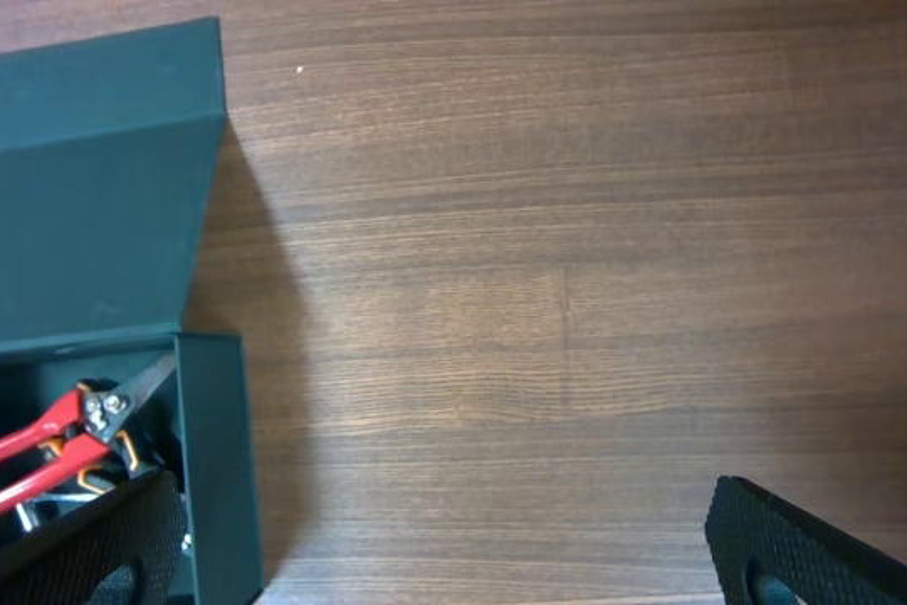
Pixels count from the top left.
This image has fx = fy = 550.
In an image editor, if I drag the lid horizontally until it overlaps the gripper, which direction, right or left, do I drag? right
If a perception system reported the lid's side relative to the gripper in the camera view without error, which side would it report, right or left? left
